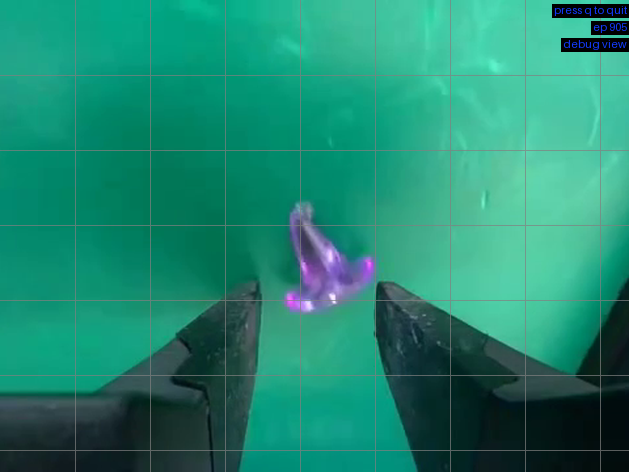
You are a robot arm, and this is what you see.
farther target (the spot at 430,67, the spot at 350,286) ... The spot at 350,286.
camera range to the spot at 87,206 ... 3.6 inches.
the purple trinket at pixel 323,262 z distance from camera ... 4.3 inches.
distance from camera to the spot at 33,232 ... 3.5 inches.
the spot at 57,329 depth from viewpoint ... 4.0 inches.
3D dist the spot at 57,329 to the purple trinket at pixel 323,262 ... 2.7 inches.
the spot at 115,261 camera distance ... 3.8 inches.
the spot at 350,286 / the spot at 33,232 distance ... 3.0 inches.
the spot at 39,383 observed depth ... 4.3 inches.
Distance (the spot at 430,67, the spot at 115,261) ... 3.3 inches.
